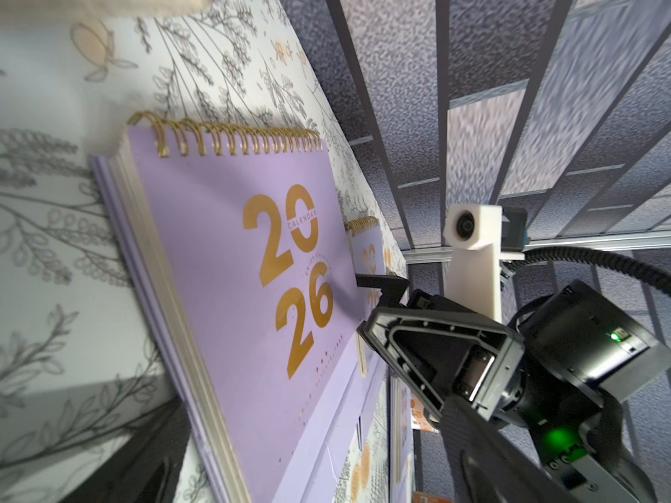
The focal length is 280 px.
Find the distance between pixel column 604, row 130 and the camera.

Depth: 40.6 centimeters.

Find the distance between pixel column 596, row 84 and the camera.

Depth: 33.4 centimeters.

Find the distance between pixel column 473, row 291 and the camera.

Depth: 21.7 centimeters.

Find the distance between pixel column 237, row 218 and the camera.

Depth: 11.5 centimeters.

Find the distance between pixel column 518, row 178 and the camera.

Depth: 51.9 centimeters.

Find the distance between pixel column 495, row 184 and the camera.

Depth: 53.8 centimeters.

